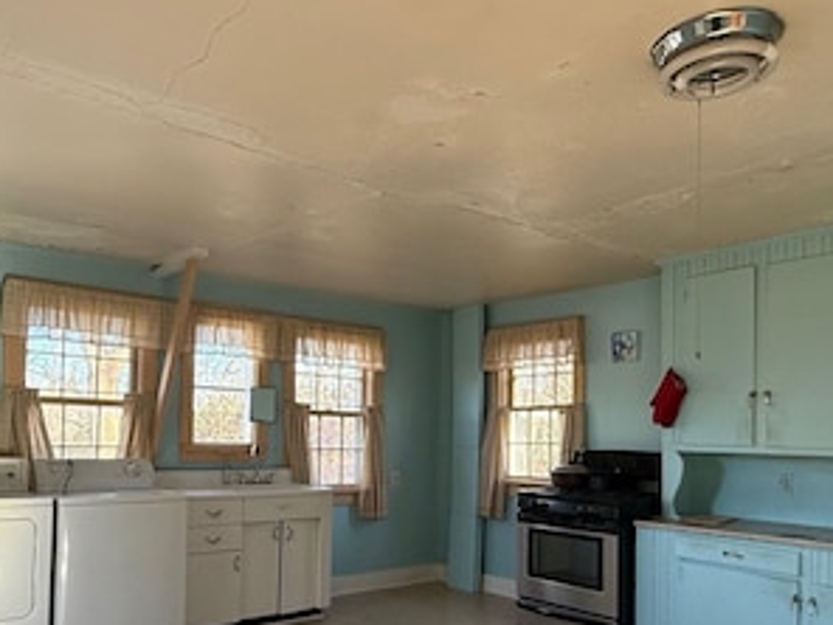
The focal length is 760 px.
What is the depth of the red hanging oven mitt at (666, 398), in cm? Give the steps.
Endpoints: (680, 373), (656, 426)
Actual size ≈ 35.0 cm
Size in the image = √((680 − 656)² + (426 − 373)²) = 58 px
Depth = focal length × actual size ÷ size in the image = 760 × 35.0 ÷ 58 = 458.6 cm
